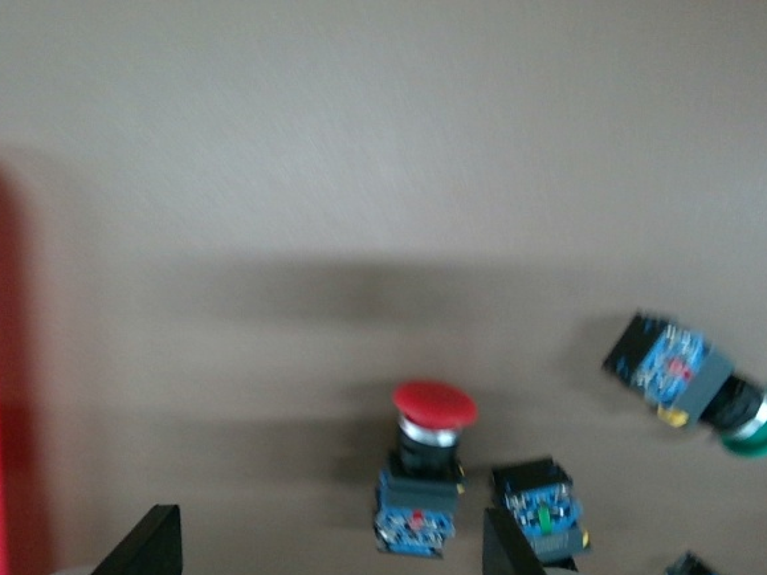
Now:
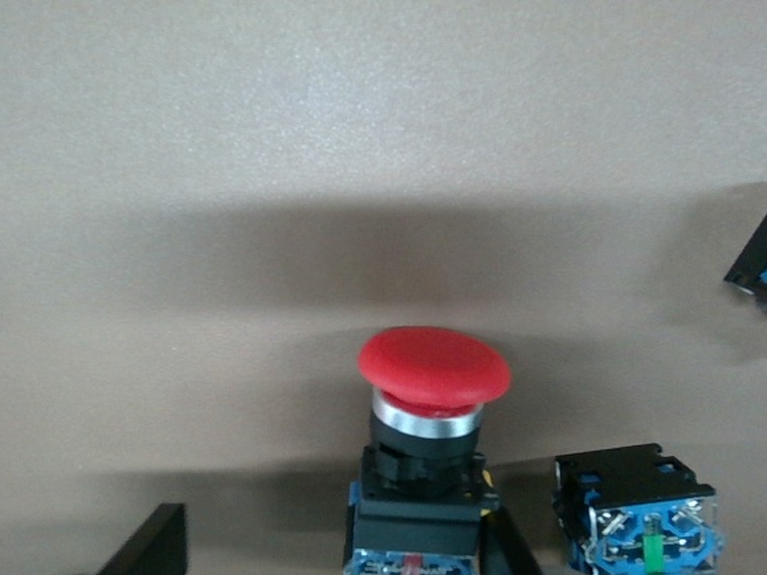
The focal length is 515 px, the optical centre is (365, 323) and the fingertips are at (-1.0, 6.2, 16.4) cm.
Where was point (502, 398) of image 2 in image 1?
[472, 428]
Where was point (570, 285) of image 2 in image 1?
[513, 361]
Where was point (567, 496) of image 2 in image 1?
[498, 489]
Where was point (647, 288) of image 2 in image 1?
[557, 367]
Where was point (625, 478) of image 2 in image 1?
[529, 477]
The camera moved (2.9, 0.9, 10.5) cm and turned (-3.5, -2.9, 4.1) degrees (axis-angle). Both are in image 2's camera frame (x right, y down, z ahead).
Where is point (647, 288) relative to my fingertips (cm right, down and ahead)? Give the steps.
Match in image 1: (557, 367)
Lens distortion: small
Without the rotation = (557, 367) rotated by (3.5, 2.9, -4.1) degrees = (588, 321)
Shift in x = 588 - 647 = -59 px
Pixels from centre = 588 - 365 = 223 px
Depth = (focal length * move right - pixels from centre * move ahead) / shift = (515 * 2.9 - 223 * 10.5) / (-59) = (1493.5 - 2341.5) / (-59) = -848 / (-59) = 14.4 cm
Right of the camera = (x - centre x) * depth / focal length = (647 - 365) * 14.4 / 515 = 7.9 cm
Down from the camera = (y - centre y) * depth / focal length = (288 - 323) * 14.4 / 515 = -1.0 cm
Offset = (right, down, depth) - fingertips = (7.9, -1.0, 14.4) - (-1.0, 6.2, 16.4) = (8.9, -7.2, -2.0) cm
Would closing now pinch that exact spot? no
